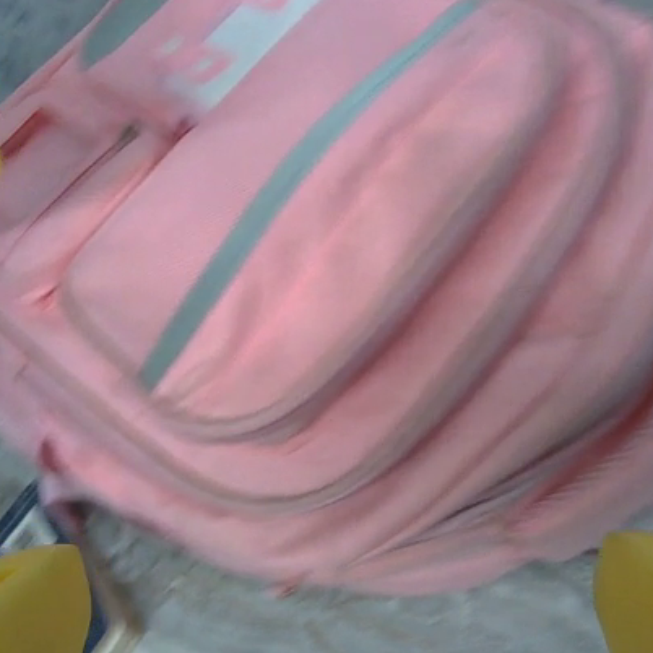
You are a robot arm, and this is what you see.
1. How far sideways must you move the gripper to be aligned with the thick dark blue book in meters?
left by 0.181 m
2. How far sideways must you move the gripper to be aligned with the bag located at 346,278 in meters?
right by 0.005 m
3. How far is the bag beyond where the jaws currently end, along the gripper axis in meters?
0.145 m
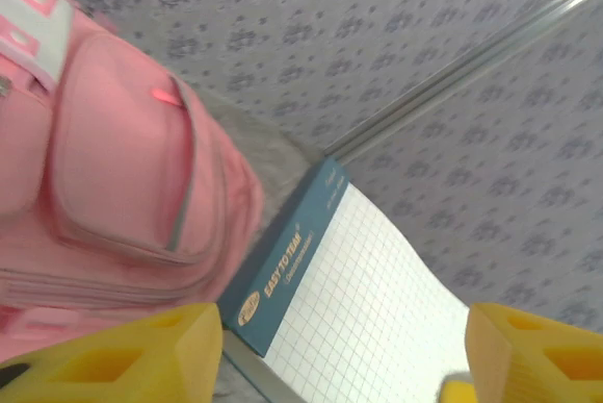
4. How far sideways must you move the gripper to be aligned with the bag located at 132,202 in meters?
left by 0.162 m
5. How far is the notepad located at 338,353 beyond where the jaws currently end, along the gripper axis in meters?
0.036 m
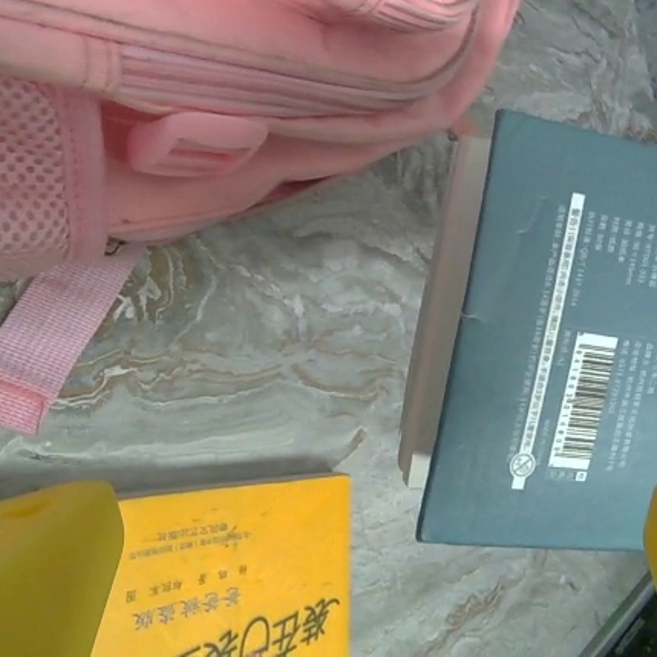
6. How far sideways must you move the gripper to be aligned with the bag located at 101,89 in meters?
left by 0.066 m
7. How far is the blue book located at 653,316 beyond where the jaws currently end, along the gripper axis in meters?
0.047 m
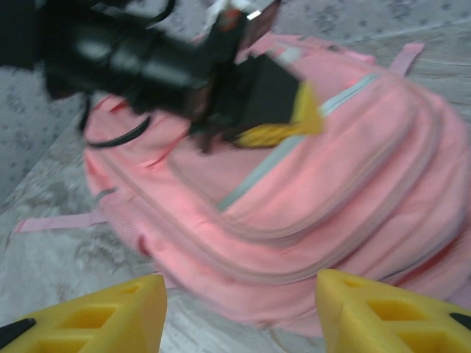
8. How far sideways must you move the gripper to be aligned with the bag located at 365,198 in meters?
right by 0.099 m
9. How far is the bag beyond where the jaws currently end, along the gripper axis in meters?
0.123 m
